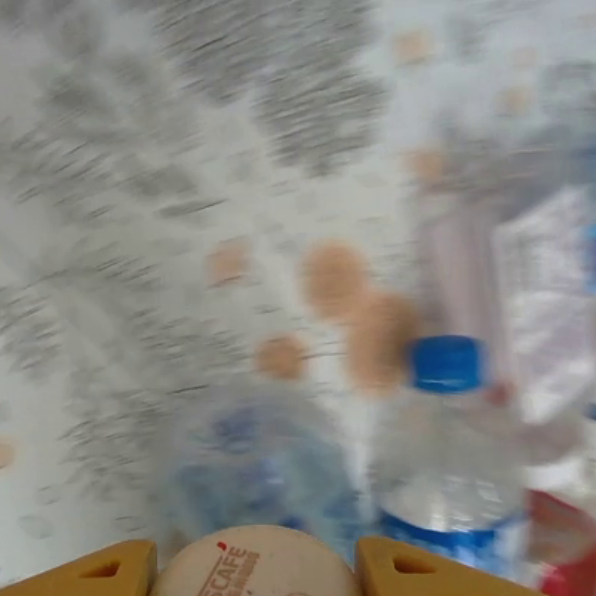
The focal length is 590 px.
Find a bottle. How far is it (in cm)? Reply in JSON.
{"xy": [451, 492], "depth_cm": 23.6}
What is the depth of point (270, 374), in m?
0.23
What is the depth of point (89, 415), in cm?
19.4
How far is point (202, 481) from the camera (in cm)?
22.2
